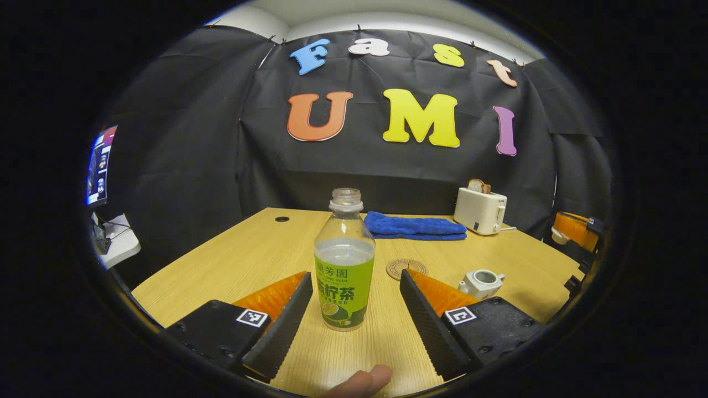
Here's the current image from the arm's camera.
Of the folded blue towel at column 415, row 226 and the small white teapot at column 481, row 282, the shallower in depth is the small white teapot.
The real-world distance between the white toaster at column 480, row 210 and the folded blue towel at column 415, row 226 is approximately 29.6cm.
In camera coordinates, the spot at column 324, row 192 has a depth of 77.9cm.
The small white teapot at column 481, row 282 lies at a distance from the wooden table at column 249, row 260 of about 44.6cm.
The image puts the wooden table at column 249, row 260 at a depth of 32.7cm.
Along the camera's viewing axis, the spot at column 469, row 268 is 32.7cm out.
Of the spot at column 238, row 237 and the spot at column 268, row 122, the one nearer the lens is the spot at column 238, row 237.
